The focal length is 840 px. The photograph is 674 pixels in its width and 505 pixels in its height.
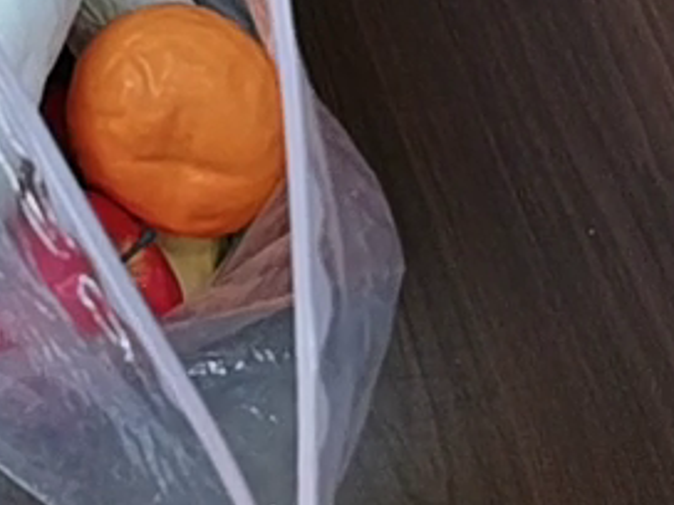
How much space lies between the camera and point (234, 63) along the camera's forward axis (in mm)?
254

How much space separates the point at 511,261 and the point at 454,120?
0.254 feet

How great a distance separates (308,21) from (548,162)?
145mm

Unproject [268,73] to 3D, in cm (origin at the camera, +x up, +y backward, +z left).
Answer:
(5.6, -25.8, 2.1)

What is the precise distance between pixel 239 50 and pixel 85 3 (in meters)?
0.054

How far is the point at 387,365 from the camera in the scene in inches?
15.23

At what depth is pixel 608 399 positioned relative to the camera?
15.97 inches

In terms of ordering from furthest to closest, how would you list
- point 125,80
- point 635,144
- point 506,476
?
point 635,144
point 506,476
point 125,80

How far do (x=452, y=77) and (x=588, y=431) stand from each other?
19.3cm

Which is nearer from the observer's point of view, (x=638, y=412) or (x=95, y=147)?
(x=95, y=147)

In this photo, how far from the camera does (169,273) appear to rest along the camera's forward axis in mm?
275

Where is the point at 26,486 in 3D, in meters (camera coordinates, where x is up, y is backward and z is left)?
(-0.102, -0.334, 0.131)

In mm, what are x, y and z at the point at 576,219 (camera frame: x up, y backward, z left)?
(16, -424, -124)

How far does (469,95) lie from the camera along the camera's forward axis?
42.8cm

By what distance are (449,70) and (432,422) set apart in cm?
17.9

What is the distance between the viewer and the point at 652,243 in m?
0.431

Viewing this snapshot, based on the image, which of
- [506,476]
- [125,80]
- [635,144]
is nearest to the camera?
[125,80]

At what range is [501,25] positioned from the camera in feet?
1.450

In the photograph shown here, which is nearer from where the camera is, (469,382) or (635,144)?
(469,382)

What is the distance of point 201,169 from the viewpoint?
0.259 m

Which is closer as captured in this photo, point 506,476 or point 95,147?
point 95,147

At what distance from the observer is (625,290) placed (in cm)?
42.2

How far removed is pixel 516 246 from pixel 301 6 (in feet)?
0.538
